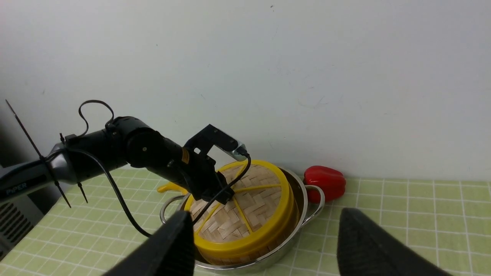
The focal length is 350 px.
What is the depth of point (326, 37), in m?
0.594
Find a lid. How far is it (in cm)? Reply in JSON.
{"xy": [236, 224], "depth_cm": 64.7}
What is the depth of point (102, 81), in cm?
83.6
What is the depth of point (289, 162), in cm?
83.1
